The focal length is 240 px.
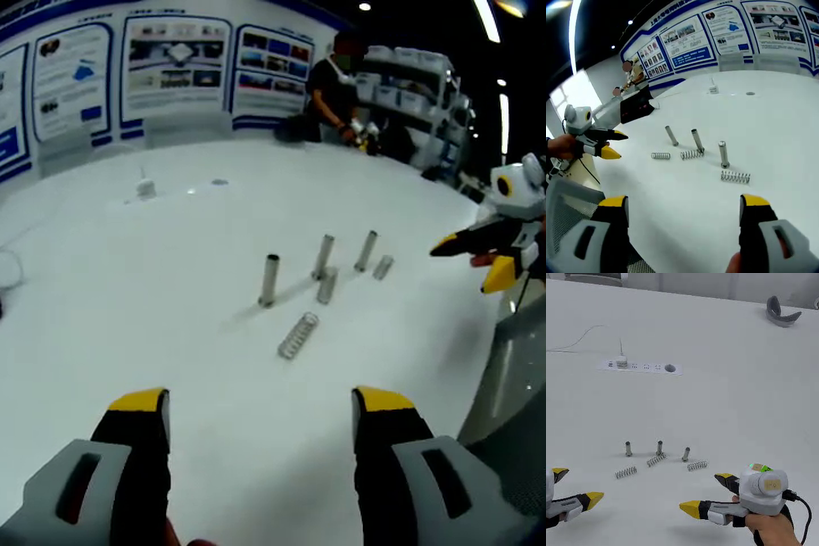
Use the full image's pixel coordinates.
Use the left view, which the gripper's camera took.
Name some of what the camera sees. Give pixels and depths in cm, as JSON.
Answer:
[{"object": "pins", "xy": [323, 256], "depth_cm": 26.9}]

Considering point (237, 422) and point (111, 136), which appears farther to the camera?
point (111, 136)

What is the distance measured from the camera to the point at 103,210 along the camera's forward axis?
1.206 feet

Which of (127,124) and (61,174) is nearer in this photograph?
(61,174)

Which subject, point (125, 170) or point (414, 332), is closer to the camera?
point (414, 332)

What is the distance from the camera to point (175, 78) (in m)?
1.402

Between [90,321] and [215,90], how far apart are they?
2285 millimetres

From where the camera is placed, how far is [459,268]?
1.251 feet

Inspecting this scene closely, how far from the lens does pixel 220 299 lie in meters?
0.244

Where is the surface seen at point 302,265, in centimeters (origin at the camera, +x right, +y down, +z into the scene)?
(3.7, -1.0, 30.8)

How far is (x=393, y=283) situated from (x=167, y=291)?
286 mm

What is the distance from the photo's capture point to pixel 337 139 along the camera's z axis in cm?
141.3

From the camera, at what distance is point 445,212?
68.1cm

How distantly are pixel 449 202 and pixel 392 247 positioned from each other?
78.0 centimetres

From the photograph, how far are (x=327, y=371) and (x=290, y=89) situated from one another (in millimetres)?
2791

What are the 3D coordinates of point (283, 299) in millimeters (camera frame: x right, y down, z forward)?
(12, 28, 256)

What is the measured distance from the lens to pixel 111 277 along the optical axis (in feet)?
0.791

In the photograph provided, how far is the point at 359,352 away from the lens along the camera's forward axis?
0.214 m
